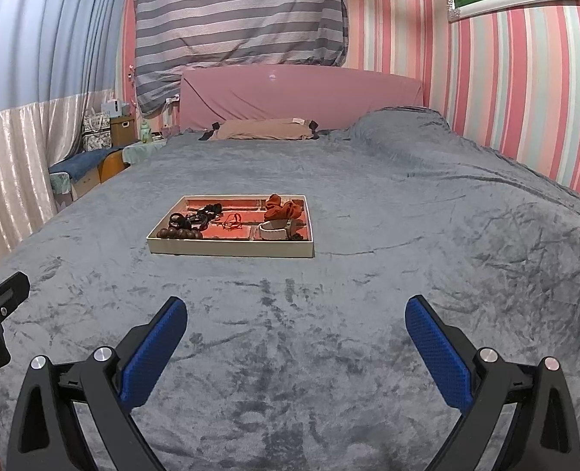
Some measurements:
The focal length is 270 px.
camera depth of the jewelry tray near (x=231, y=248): 19.3 inches
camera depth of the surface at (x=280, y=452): 7.7 inches
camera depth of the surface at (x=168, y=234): 18.6 inches
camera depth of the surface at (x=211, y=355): 11.7 inches
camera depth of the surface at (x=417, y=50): 66.9 inches
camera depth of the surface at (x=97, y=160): 63.1 inches
